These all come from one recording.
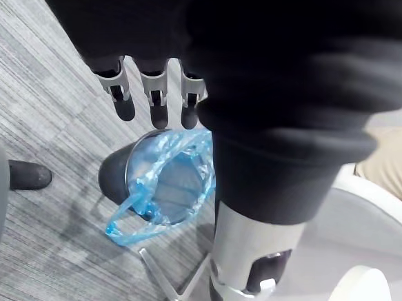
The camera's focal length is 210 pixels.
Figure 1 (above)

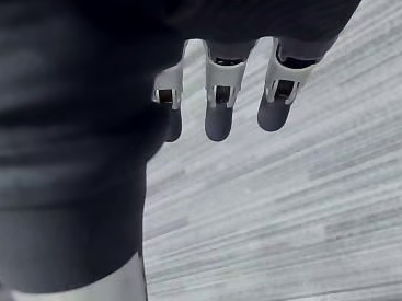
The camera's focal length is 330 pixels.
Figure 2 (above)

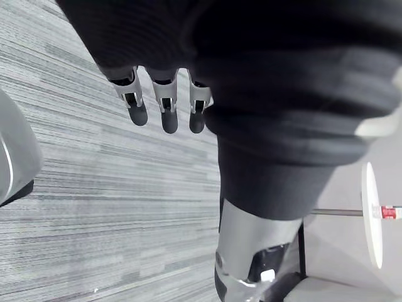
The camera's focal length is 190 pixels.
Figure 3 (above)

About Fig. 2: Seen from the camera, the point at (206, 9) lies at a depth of 66 mm.
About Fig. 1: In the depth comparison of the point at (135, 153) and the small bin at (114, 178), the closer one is the point at (135, 153).
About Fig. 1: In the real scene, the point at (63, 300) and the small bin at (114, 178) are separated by 347 mm, point to point.
